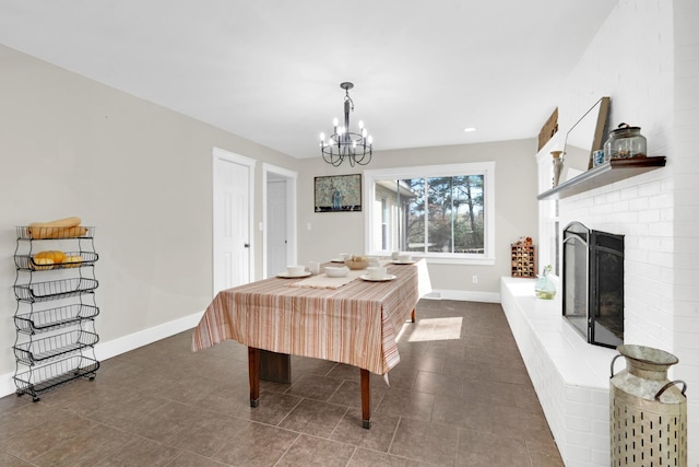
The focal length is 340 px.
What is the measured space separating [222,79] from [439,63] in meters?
1.83

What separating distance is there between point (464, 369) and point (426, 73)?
2.45 meters

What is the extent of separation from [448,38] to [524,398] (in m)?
2.48

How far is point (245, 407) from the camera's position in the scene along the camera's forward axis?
2.20 m

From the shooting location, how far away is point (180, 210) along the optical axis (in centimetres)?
379

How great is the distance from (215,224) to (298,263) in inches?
88.6

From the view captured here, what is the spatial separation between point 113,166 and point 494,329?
4.15 metres

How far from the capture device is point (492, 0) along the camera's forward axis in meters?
1.97

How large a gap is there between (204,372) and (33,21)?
8.67ft

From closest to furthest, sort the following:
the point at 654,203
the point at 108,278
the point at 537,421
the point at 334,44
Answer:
the point at 654,203
the point at 537,421
the point at 334,44
the point at 108,278

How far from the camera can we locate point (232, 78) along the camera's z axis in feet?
9.62

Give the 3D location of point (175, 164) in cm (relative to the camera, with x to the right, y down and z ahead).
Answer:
(-190, -75, 374)

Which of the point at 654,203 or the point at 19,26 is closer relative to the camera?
the point at 654,203

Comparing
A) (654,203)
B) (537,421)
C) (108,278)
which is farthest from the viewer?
(108,278)

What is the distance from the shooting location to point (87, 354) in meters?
2.93

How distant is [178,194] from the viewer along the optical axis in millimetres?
3770

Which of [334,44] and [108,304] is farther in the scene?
[108,304]

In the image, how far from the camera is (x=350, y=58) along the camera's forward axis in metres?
2.61

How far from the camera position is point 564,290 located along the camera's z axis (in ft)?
9.24

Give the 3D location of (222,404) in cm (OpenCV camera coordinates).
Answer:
(-84, 112, 225)

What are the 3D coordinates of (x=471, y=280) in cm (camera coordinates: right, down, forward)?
(184, 71, 518)

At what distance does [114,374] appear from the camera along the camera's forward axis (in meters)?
2.72

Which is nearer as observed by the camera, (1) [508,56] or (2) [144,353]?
(1) [508,56]
